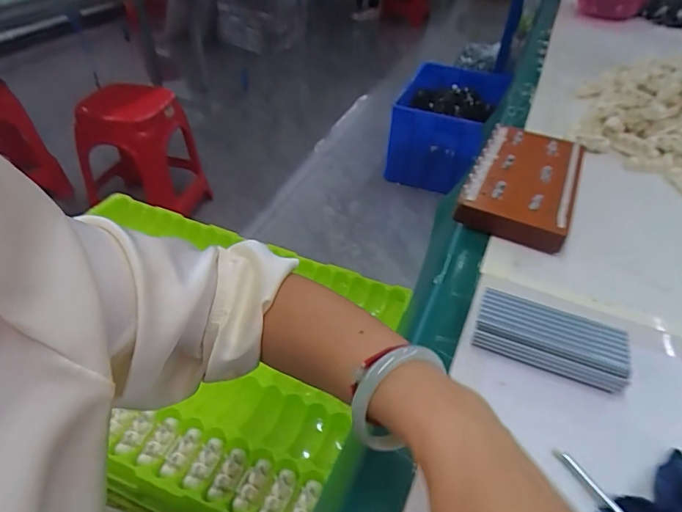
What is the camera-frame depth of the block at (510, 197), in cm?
54.5
